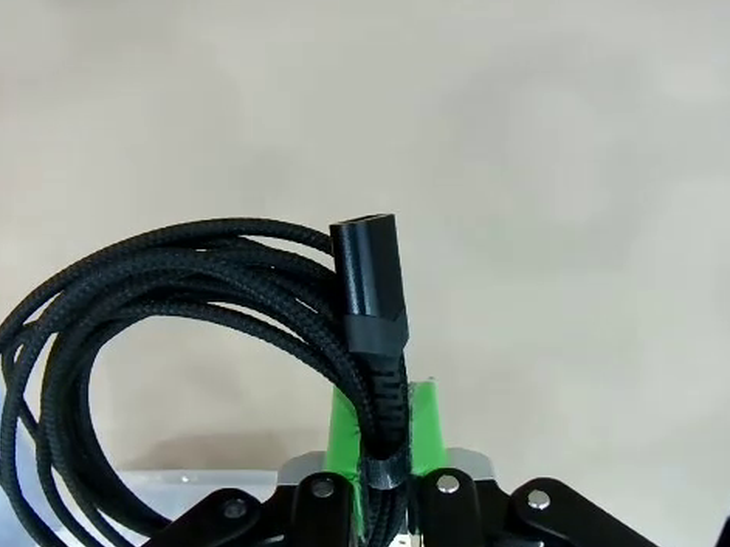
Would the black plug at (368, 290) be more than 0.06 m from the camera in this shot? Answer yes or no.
Yes

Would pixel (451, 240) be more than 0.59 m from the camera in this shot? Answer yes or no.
No

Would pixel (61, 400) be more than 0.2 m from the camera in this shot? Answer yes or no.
No

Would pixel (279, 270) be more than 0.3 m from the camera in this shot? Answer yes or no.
No

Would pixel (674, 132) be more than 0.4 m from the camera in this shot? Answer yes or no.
No

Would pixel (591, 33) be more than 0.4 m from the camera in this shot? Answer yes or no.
No

